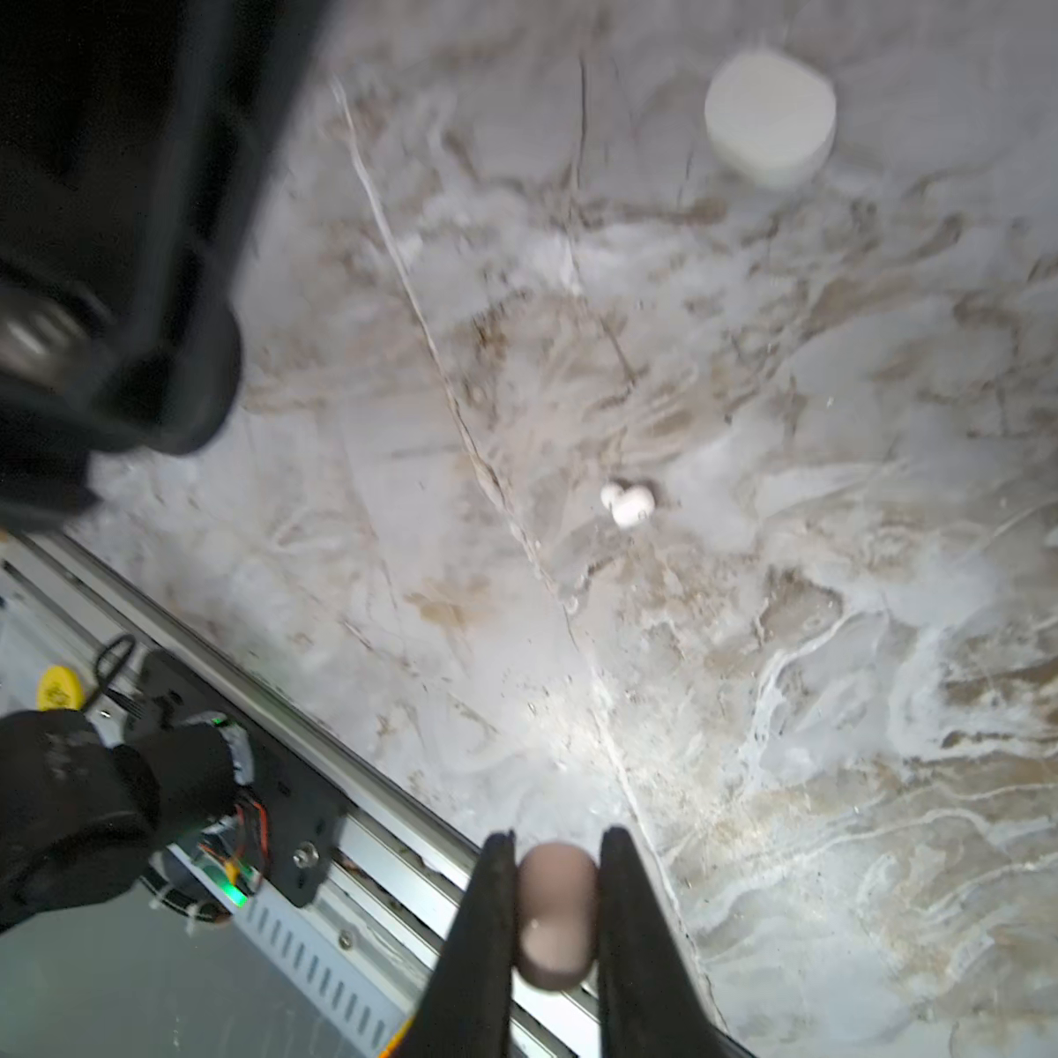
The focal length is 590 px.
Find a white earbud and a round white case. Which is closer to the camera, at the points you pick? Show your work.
White earbud: pixel (630, 500), depth ≈ 28.5 cm
Round white case: pixel (767, 116), depth ≈ 25.8 cm
Depths: 25.8 < 28.5
Answer: round white case
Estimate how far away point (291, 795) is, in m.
0.365
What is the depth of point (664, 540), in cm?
29.1
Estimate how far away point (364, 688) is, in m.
0.358
